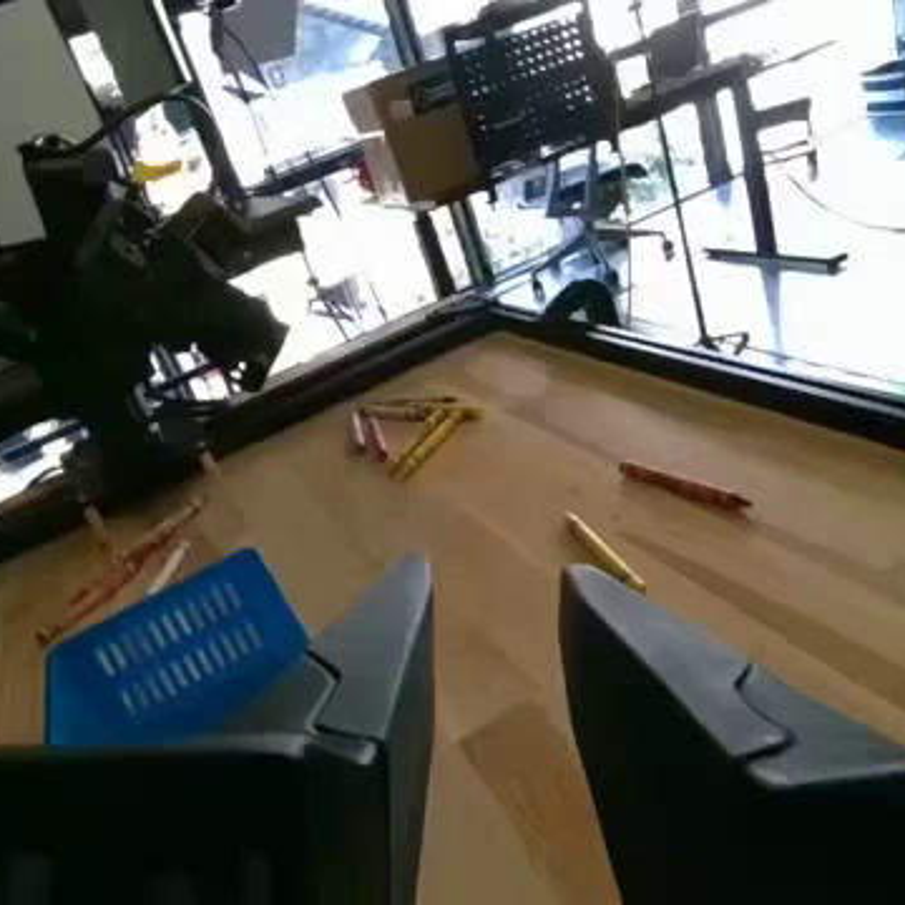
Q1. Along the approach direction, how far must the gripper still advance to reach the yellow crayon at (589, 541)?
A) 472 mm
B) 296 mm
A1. B)

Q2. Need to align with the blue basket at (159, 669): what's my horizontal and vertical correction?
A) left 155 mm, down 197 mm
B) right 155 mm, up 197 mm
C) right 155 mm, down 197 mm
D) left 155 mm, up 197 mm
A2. A)

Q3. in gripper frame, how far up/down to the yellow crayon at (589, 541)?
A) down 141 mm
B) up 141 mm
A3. A)

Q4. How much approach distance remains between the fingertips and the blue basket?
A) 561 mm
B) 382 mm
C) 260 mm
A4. C)

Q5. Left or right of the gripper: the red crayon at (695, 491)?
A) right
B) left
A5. A)

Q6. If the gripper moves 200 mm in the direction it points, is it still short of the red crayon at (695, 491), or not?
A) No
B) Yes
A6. B)

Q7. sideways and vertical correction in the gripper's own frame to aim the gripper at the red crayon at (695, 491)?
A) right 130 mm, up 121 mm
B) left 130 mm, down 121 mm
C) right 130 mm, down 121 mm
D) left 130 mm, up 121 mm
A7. C)

